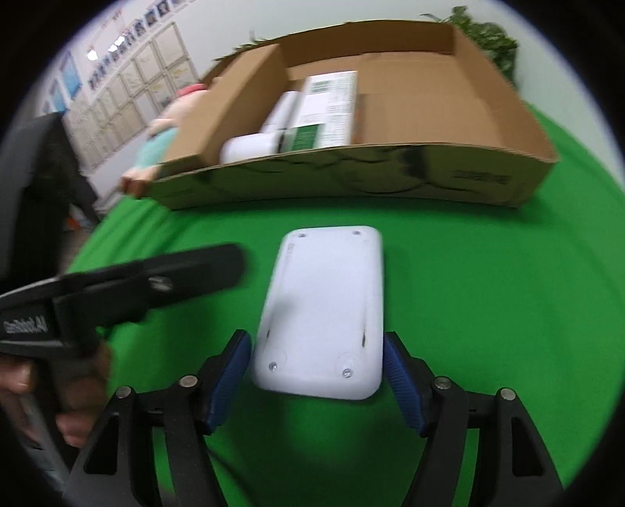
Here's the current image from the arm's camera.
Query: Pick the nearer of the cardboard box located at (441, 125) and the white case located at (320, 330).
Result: It looks like the white case is nearer.
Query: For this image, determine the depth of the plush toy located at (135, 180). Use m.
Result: The camera is 0.211 meters from the plush toy located at (135, 180).
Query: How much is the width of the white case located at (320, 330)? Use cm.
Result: I'd put it at 6.3 centimeters.
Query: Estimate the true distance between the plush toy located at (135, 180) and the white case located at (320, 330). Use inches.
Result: Best guess: 10.6 inches.
